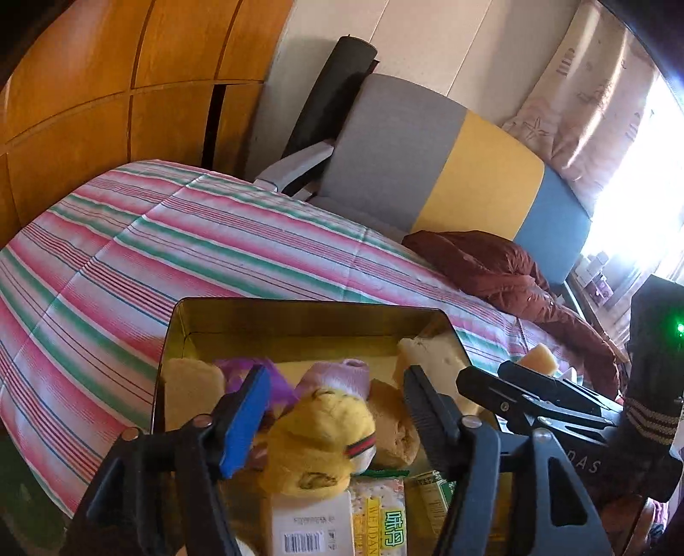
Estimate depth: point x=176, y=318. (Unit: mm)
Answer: 188 millimeters
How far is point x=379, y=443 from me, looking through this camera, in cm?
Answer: 17.6 centimeters
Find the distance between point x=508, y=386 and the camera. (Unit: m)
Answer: 0.116 meters
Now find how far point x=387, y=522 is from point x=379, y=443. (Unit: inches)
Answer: 2.7 inches
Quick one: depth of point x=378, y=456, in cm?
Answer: 17.9 centimeters
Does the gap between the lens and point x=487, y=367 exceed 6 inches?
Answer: Yes
